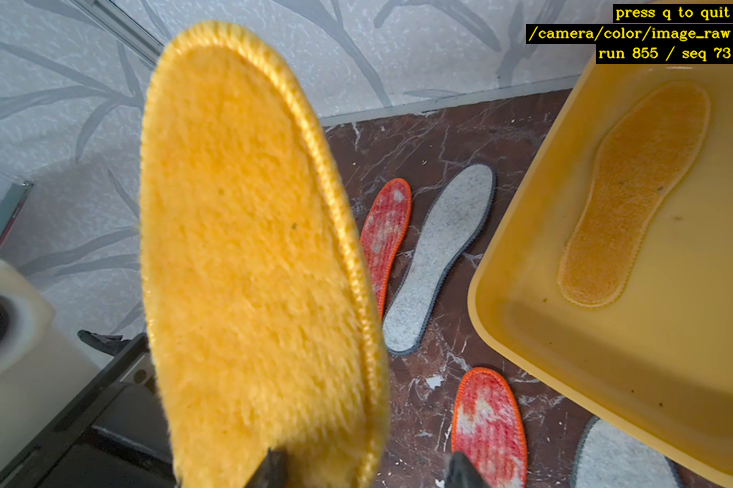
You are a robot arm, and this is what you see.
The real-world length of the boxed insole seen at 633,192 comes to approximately 24 centimetres.
